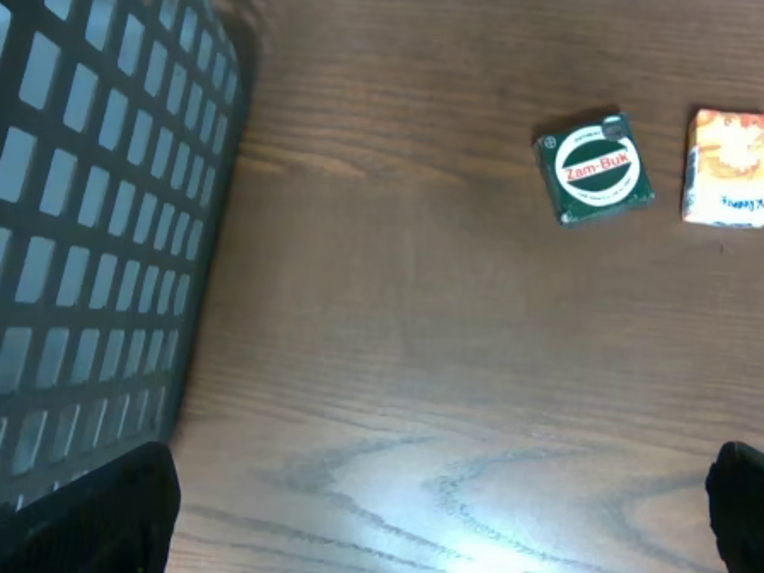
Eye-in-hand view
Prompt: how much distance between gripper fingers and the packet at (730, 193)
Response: about 13.4 inches

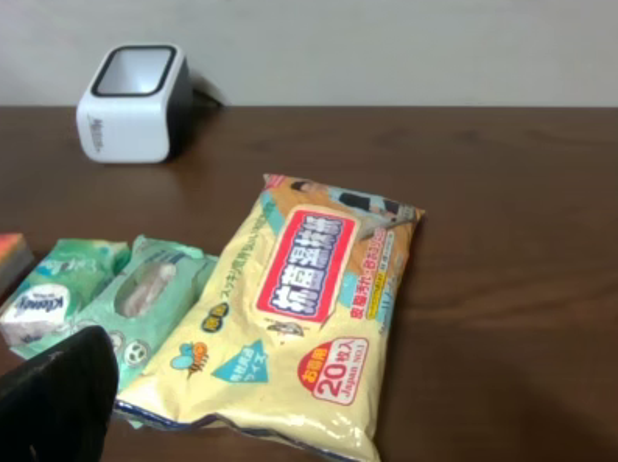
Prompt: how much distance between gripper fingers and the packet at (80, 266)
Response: about 11.2 inches

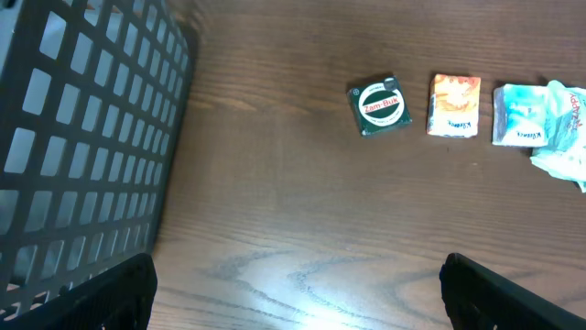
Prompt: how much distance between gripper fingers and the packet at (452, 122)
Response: about 13.4 inches

